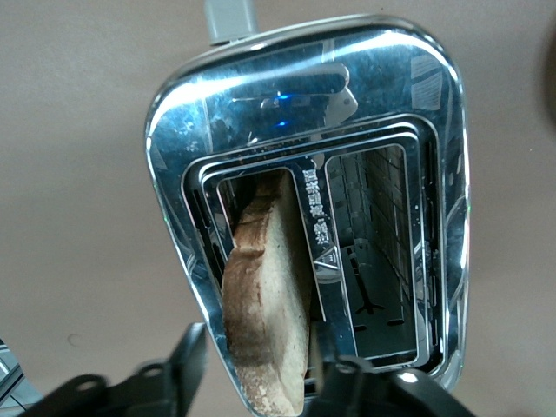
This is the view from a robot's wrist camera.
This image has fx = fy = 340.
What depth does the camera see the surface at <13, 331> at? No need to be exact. ~0.43 m
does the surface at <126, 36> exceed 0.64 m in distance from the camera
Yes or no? no
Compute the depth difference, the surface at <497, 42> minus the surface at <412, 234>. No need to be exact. ~0.12 m
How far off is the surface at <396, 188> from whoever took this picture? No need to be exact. ~0.17 m
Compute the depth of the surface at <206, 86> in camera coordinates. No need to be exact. ~0.14 m
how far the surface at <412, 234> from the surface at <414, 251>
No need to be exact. ~0.01 m
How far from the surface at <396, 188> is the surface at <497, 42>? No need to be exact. ~0.23 m
